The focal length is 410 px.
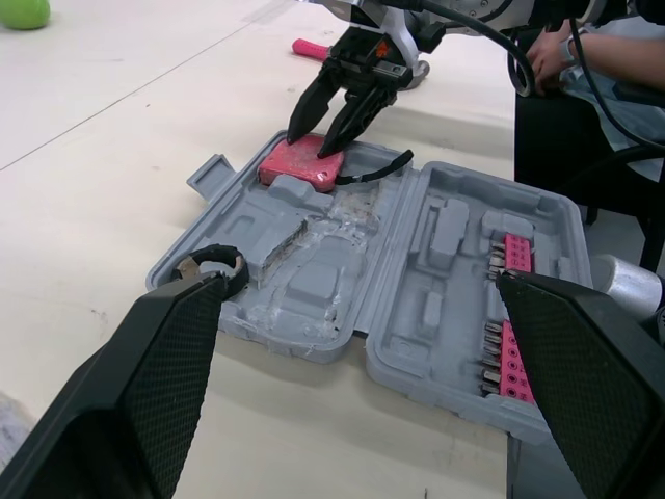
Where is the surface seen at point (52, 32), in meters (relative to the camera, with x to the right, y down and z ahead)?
(-0.369, -0.291, 0.538)

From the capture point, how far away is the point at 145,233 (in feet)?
0.924

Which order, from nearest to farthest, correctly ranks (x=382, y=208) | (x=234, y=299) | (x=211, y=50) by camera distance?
(x=234, y=299) < (x=382, y=208) < (x=211, y=50)

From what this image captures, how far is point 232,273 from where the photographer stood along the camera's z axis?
0.233 m

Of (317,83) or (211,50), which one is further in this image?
(211,50)

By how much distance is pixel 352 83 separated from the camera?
332 millimetres

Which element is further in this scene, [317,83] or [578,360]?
[317,83]

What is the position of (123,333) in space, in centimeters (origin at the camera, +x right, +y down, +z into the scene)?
(-3.4, 1.4, 6.6)

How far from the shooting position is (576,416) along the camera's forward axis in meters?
0.072

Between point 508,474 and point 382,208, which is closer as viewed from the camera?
point 508,474

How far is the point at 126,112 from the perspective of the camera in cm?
40.0

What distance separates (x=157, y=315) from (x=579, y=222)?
1.005 ft

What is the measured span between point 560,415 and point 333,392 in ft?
0.471

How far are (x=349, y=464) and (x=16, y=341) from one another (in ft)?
0.618

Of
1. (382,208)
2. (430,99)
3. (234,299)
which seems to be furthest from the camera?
(430,99)

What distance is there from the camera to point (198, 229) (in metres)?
0.262

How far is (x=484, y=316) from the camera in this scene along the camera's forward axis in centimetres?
23.5

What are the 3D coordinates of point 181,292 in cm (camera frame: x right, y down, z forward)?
(-2.8, 0.8, 7.7)

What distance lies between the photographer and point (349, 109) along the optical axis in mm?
320

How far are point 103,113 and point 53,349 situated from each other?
269 mm

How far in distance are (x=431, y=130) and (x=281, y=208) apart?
0.209 meters

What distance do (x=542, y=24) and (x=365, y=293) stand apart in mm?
284

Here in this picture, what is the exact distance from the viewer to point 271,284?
0.805 ft
